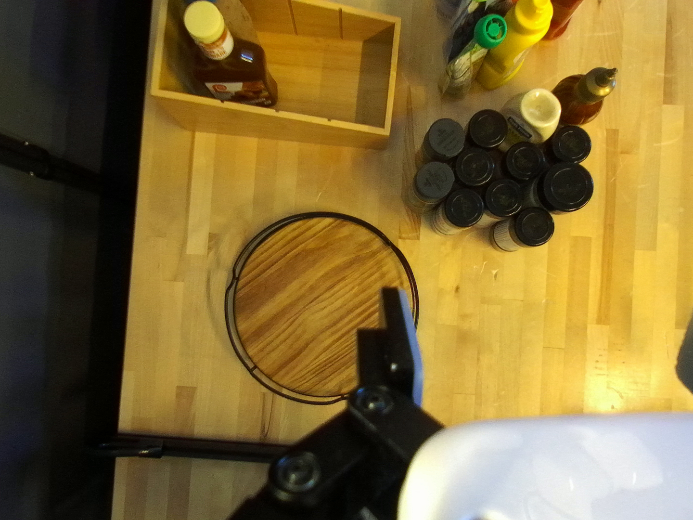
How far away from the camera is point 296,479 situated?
0.092 m

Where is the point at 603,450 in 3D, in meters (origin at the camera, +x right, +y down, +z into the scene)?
(0.038, 0.028, 0.075)

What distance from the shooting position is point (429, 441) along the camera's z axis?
3.18 inches

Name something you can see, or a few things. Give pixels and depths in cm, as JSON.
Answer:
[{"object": "round wooden tray", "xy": [313, 307], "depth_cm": 64.5}]

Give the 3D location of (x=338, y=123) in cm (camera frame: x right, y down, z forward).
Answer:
(-1.0, -16.3, 60.3)

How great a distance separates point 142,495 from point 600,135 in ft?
2.533

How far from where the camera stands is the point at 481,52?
0.563 m

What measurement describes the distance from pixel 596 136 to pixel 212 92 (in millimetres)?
497

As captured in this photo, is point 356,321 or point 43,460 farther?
point 43,460

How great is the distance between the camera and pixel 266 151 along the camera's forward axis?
26.79 inches

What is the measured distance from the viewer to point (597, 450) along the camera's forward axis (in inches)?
2.94

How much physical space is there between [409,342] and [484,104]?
630 millimetres

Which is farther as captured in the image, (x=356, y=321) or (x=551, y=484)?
(x=356, y=321)

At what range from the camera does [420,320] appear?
2.193ft

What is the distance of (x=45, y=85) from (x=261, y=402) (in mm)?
549

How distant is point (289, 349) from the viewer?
2.111 ft

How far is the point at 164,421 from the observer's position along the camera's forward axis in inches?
26.16

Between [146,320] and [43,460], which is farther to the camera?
[43,460]
